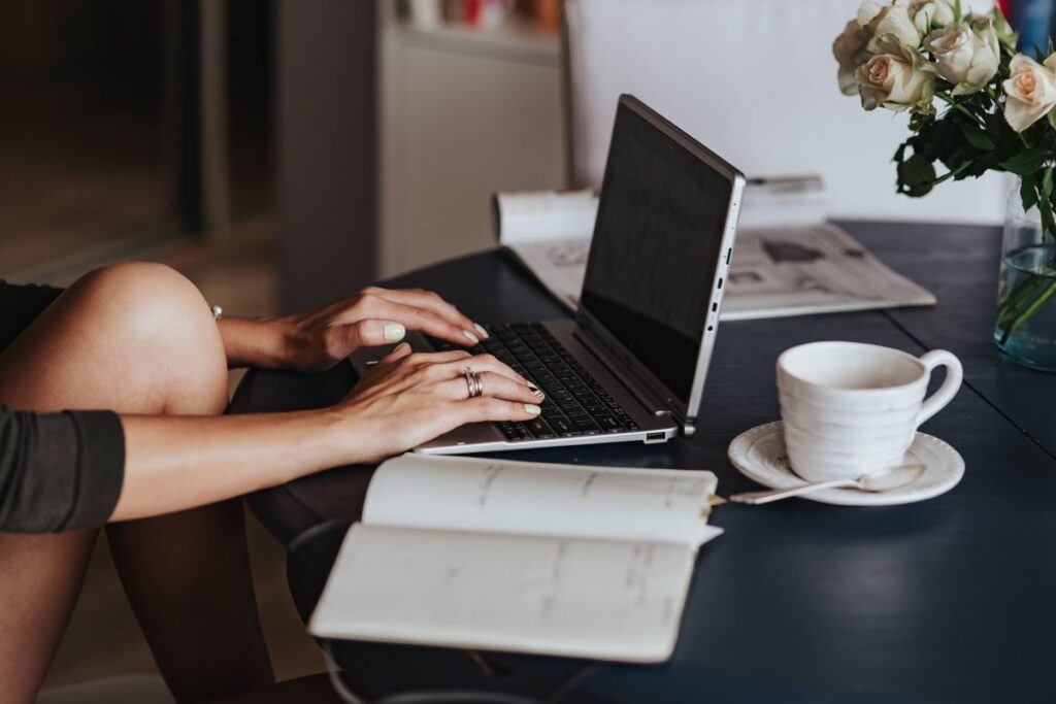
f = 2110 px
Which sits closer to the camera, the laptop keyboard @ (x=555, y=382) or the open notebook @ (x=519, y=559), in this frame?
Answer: In the comparison between the laptop keyboard @ (x=555, y=382) and the open notebook @ (x=519, y=559), the closer to the camera is the open notebook.
